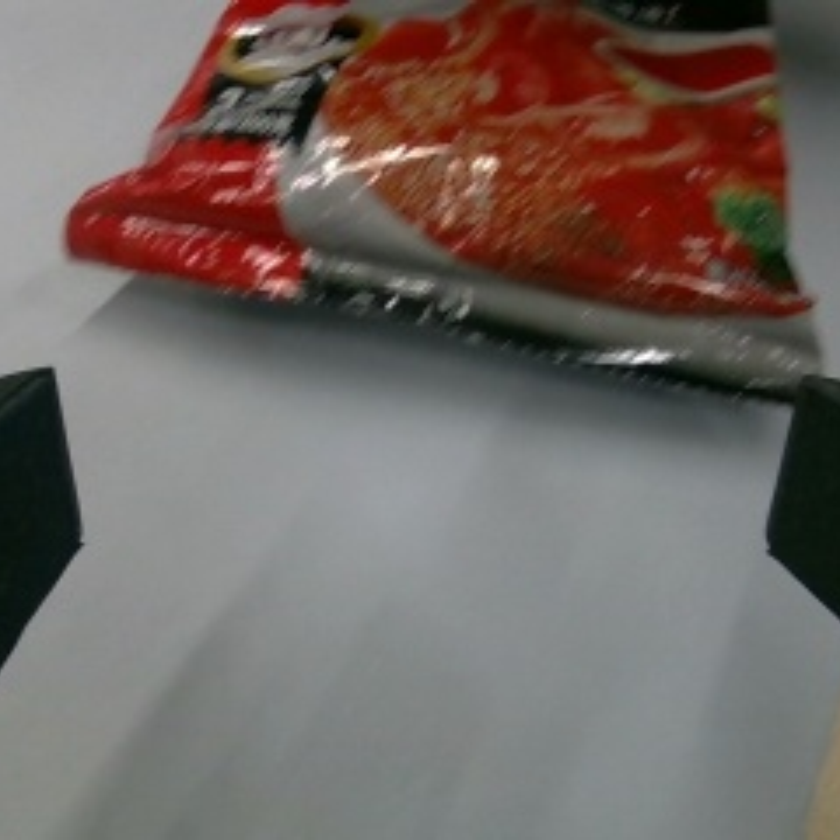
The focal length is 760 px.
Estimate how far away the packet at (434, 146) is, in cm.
16.4
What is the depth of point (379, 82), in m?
0.164
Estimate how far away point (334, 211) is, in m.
0.150
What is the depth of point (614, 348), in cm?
15.1
